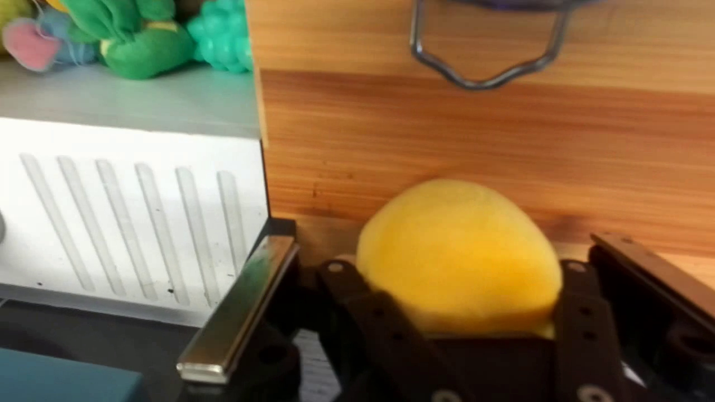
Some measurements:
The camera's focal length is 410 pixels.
What distance is pixel <414, 70> from the camera at? Use a full sentence. Pixel <414, 70> is at a depth of 12.8 cm.
Can you tell how far the orange plushy near <461, 257> is from the camera? Use a full sentence. The range from the camera to the orange plushy near <461, 257> is 11.2 cm.
depth from camera for pixel <114, 102>
Use a full sentence. The picture puts pixel <114, 102> at a depth of 18.4 cm.
What is the true 3D distance from pixel <443, 161> to the orange plushy near <461, 257>? Use a full sentence. The actual distance between pixel <443, 161> and the orange plushy near <461, 257> is close to 4.3 cm.
